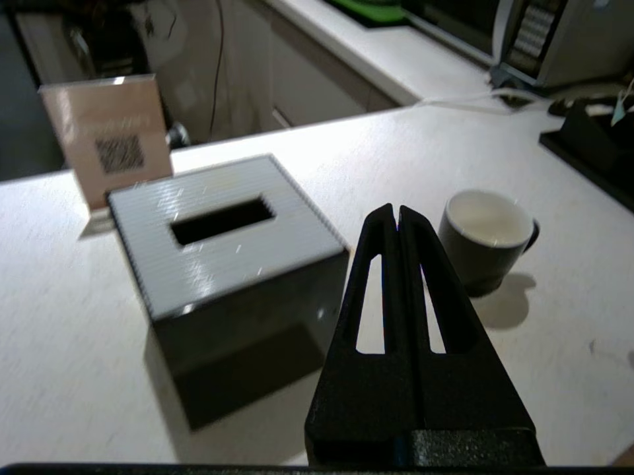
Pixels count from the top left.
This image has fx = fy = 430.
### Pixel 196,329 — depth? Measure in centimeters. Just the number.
27.8

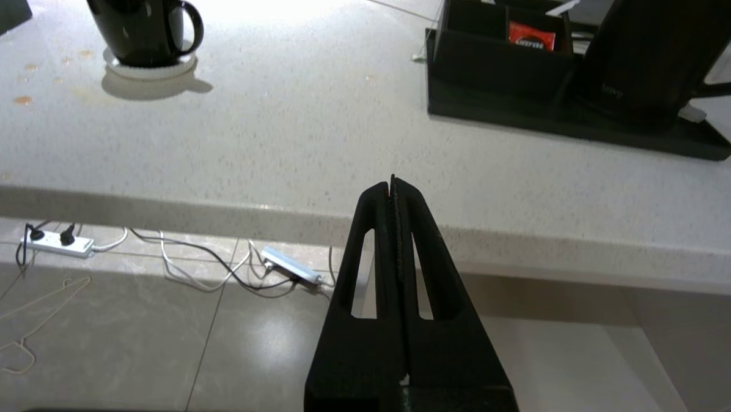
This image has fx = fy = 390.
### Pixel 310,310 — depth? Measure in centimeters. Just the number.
119.9

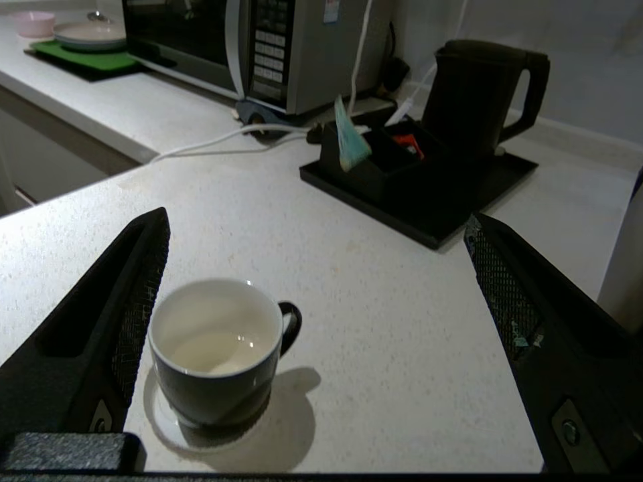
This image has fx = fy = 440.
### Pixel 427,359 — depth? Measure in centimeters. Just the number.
41.8

